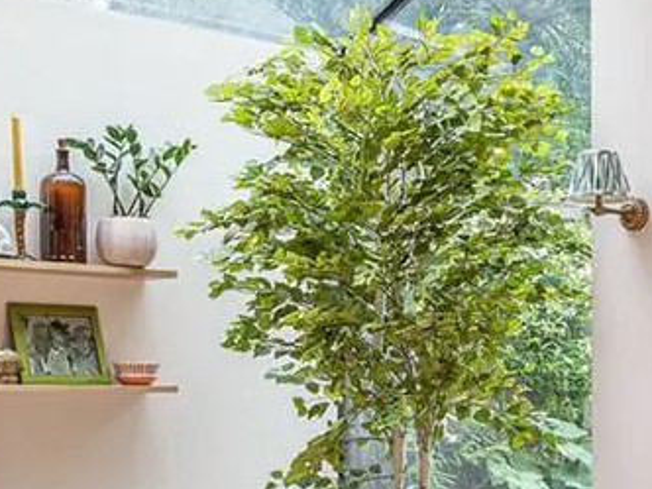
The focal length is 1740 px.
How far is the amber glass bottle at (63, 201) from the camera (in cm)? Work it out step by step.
Opposite edges: (63, 139), (63, 262)
True span ≈ 37.1 cm
Apparent span = 262 − 139 = 123 px
Distance from the camera = focal length × true span ÷ apparent span = 1740 × 37.1 ÷ 123 = 524.8 cm
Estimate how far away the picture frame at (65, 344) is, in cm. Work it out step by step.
Opposite edges: (9, 344), (104, 344)
True span ≈ 28.7 cm
Apparent span = 104 − 9 = 95 px
Distance from the camera = focal length × true span ÷ apparent span = 1740 × 28.7 ÷ 95 = 525.7 cm
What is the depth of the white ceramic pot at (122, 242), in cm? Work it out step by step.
Opposite edges: (95, 243), (158, 243)
True span ≈ 19.4 cm
Apparent span = 158 − 95 = 63 px
Distance from the camera = focal length × true span ÷ apparent span = 1740 × 19.4 ÷ 63 = 535.8 cm
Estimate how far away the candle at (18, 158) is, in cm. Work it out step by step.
Opposite edges: (16, 115), (18, 191)
True span ≈ 22.4 cm
Apparent span = √((18 − 16)² + (191 − 115)²) = 76 px
Distance from the camera = focal length × true span ÷ apparent span = 1740 × 22.4 ÷ 76 = 512.8 cm
